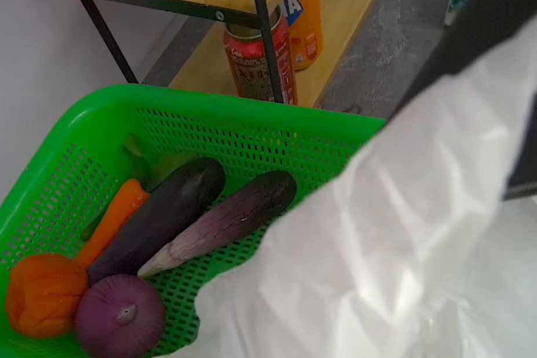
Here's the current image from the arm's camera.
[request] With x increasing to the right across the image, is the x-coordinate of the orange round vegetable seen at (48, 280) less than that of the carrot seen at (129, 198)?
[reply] Yes
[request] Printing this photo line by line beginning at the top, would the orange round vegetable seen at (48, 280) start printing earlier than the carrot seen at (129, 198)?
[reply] No
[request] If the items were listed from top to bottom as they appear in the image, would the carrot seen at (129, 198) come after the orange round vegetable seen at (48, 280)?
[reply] No
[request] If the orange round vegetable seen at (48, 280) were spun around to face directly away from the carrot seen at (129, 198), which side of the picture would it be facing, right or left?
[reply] Left
